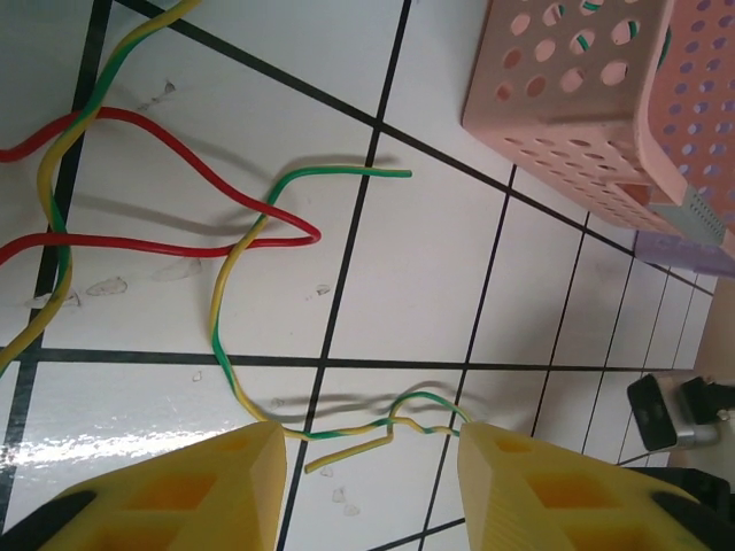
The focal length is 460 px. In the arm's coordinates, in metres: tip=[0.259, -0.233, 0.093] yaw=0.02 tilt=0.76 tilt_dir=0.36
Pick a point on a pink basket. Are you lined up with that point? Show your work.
Pink basket: pixel (567, 79)
Where the gripper would land if lowered straight down: (210, 338)
Gap right in the image ≈ 0.122 m
Gap up in the image ≈ 0.090 m
Image right, in the arm's axes = (cos(yaw), sin(yaw)) = (cos(0.02), sin(0.02)) = (1.000, 0.020)
Image up, in the arm's axes = (-sin(yaw), cos(yaw)) = (-0.020, 1.000)
Move = gap right × image right + gap up × image up = 0.122 × (1.000, 0.020) + 0.090 × (-0.020, 1.000) = (0.120, 0.092) m
Goal = tip + move = (0.259, -0.233) + (0.120, 0.092) = (0.379, -0.141) m
Length of the move = √(0.120² + 0.092²) = 0.151 m
Lined up (within 0.02 m)? 0.151 ≥ 0.02, so no
